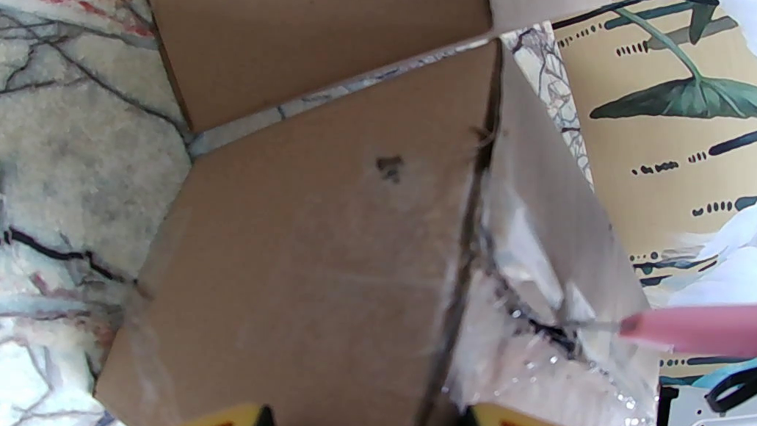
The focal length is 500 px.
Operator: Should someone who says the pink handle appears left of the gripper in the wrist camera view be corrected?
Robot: yes
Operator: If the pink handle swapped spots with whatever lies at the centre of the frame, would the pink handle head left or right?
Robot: left
